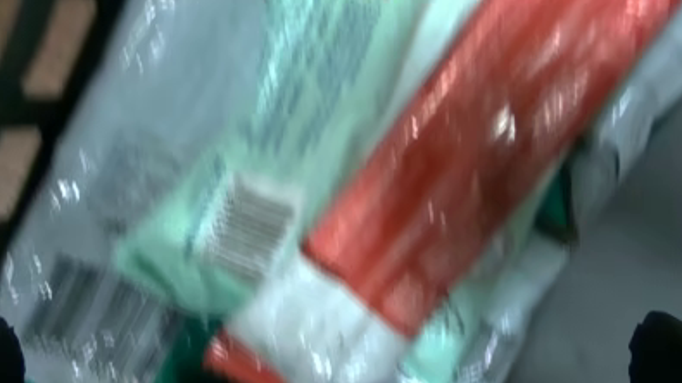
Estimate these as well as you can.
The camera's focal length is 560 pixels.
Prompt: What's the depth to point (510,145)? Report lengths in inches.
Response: About 4.0 in.

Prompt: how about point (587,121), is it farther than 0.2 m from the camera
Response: Nope.

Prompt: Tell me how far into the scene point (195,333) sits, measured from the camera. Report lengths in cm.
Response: About 14.5 cm.

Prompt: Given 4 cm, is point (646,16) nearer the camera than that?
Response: Nope.

